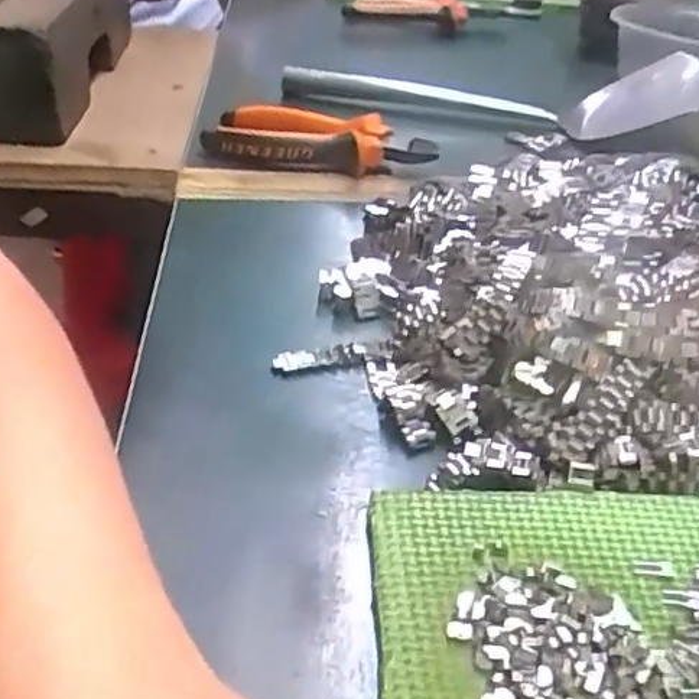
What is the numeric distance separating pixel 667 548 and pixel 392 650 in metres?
0.110

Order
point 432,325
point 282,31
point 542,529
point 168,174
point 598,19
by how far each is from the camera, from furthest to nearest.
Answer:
point 282,31
point 598,19
point 168,174
point 432,325
point 542,529

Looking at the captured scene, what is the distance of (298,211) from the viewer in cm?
50.7

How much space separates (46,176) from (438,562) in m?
0.423

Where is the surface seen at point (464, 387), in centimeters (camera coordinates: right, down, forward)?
(4.8, 1.6, 34.5)

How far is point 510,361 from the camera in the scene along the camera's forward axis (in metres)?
0.341

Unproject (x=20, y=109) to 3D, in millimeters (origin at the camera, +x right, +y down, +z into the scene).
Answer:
(-222, -163, 563)

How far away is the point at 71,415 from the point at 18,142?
38.6 cm

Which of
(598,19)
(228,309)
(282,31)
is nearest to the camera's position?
(228,309)

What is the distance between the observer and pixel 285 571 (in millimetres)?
288

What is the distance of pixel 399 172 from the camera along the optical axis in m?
0.539

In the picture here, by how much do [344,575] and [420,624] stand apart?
0.120ft

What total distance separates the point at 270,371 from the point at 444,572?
136mm

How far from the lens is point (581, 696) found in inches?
9.59

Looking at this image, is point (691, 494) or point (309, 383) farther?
point (309, 383)

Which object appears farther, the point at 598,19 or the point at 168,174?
the point at 598,19

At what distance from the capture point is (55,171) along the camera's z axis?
0.573m

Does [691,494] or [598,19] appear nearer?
[691,494]

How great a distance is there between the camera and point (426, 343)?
0.357 meters

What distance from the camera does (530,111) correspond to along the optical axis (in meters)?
0.625

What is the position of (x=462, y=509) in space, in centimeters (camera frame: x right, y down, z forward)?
(4.2, 5.9, 30.2)

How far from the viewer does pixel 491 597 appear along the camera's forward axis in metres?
0.269

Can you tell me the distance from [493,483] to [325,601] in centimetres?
8.1
